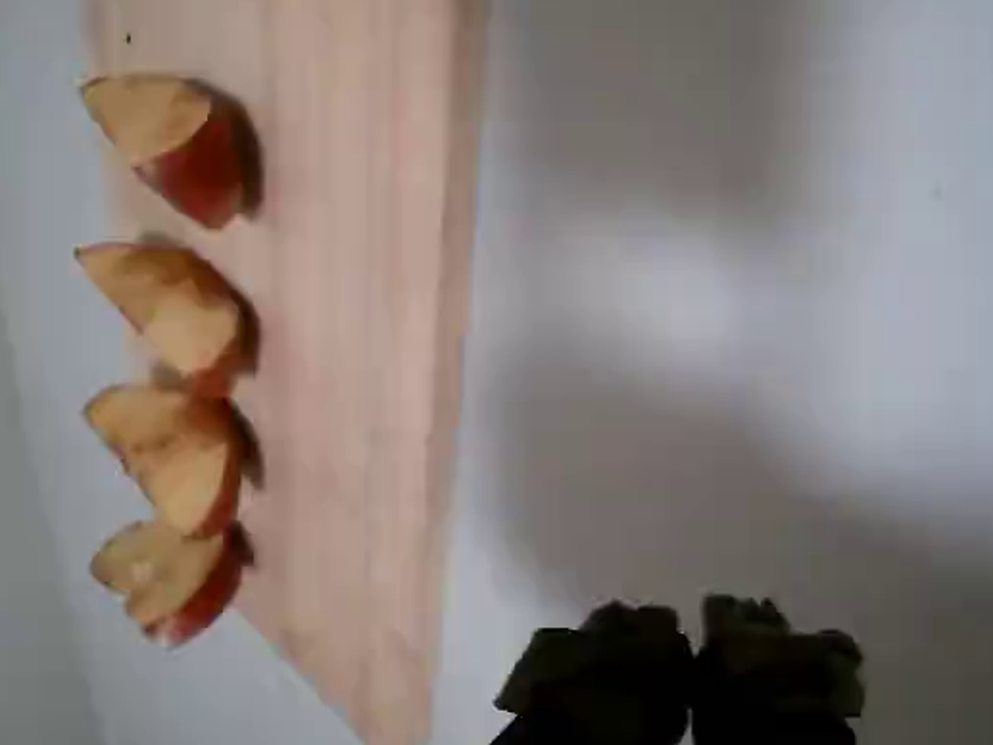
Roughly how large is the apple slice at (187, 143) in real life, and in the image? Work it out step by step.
Real size ≈ 3.4 cm
Endpoints: (110, 77), (245, 194)
Size in the image = √((245 - 110)² + (194 - 77)²) = 179 px
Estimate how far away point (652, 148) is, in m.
0.084
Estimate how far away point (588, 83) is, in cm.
8.7
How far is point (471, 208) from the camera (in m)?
0.103
